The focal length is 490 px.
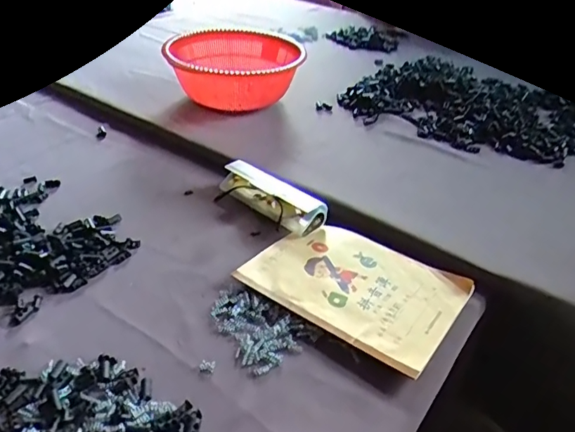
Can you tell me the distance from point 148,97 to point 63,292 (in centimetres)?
46.9

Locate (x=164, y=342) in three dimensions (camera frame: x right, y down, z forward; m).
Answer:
(-0.114, 0.117, 0.458)

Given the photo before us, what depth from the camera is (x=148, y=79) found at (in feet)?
3.071

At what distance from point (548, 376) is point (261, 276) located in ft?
1.054

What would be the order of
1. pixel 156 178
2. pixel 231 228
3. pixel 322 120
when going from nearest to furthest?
pixel 231 228
pixel 156 178
pixel 322 120

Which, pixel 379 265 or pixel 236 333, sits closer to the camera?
pixel 236 333

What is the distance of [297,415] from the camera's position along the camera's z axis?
405 mm

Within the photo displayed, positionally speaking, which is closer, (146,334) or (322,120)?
(146,334)

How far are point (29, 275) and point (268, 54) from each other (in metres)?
0.605

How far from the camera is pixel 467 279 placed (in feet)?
1.683

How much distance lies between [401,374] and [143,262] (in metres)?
0.296

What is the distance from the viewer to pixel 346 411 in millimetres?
410

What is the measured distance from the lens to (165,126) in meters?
0.795

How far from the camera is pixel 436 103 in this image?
3.004 feet

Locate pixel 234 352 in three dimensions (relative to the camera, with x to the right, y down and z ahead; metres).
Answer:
(-0.048, 0.124, 0.451)

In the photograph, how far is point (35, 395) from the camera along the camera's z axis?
0.401 m

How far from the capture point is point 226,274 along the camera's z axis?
0.528 metres

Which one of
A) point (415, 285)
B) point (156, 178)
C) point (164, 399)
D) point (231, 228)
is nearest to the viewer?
point (164, 399)

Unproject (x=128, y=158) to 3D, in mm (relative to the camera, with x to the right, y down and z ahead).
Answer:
(-231, -84, 721)

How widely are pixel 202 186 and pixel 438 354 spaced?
37.6cm

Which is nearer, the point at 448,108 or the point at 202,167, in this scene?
the point at 202,167

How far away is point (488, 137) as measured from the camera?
0.784 metres

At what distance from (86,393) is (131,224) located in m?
0.239
